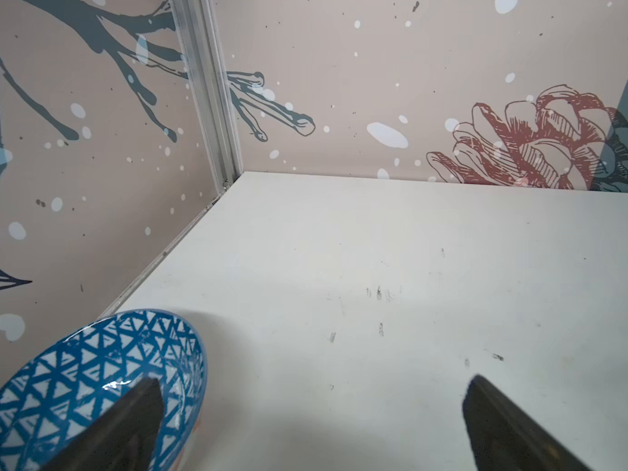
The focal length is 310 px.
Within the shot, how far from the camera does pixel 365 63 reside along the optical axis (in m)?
0.417

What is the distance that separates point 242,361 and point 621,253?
369 mm

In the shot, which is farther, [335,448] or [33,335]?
[33,335]

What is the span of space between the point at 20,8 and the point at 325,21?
0.318 m

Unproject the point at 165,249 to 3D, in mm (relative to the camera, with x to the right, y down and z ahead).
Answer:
(-210, 17, 436)

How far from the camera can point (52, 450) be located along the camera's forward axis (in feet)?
0.602

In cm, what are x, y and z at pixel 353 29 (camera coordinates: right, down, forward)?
(5.3, -26.0, 39.8)

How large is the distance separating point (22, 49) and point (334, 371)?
354mm

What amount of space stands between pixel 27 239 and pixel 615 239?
1.859ft

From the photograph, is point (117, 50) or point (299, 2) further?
point (299, 2)

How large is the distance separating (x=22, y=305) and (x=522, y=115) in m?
0.592

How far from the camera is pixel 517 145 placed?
42.8 centimetres

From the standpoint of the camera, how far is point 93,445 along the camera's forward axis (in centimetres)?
7.0

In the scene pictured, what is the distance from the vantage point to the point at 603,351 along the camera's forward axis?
23.0 cm

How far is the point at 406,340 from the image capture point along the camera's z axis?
247 mm

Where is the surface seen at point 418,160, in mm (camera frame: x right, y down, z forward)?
(160, -110, 470)

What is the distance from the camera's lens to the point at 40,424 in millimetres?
184

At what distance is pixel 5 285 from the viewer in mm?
257

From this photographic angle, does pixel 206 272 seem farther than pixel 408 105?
No

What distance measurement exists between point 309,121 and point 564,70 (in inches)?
13.25

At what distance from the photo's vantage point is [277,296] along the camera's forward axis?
0.291 metres

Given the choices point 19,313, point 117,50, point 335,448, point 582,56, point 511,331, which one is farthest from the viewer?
point 582,56

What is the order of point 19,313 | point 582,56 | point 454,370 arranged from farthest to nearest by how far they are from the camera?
1. point 582,56
2. point 19,313
3. point 454,370
